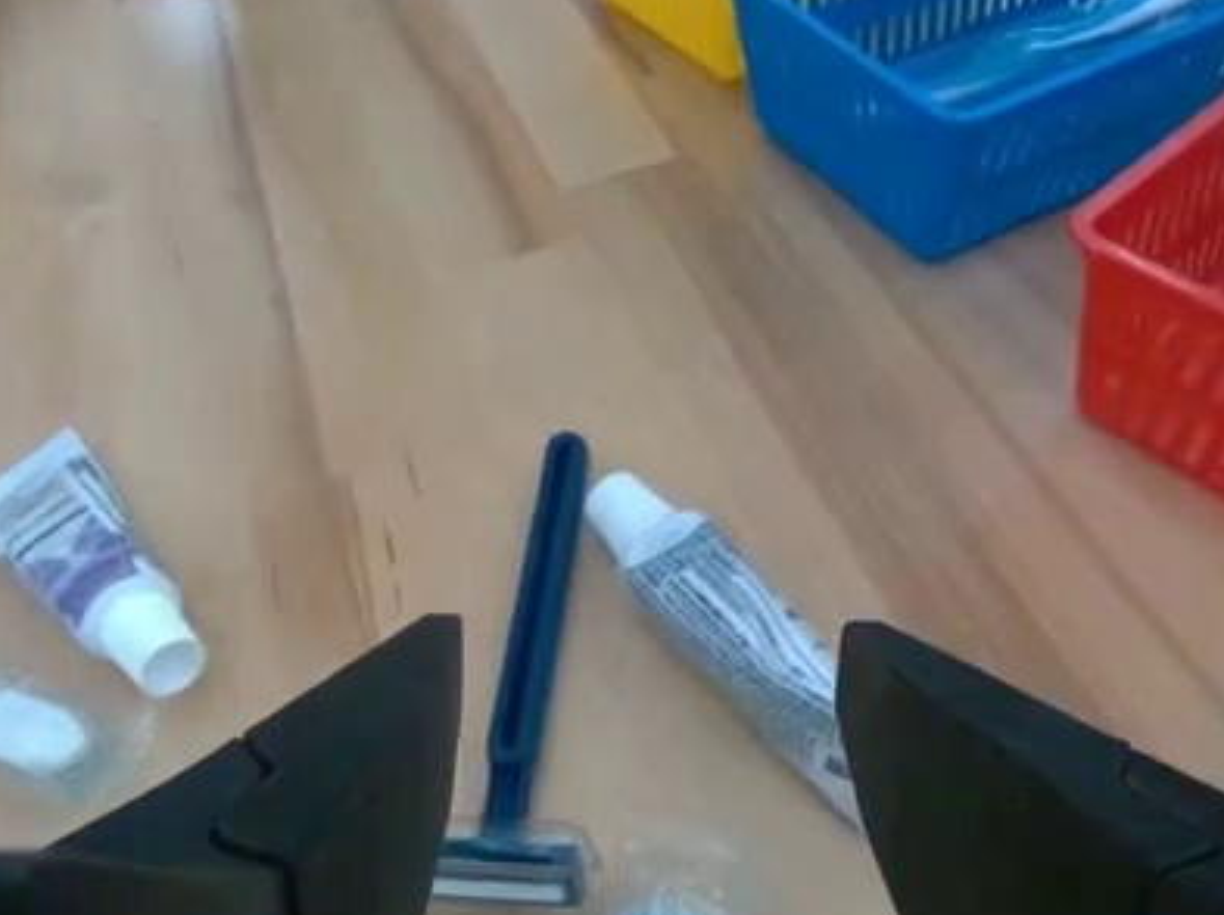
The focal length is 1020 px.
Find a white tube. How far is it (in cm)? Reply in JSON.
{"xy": [724, 614], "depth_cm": 19.9}
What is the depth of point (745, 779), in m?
0.201
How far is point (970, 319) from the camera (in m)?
0.274
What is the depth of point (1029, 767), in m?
0.071
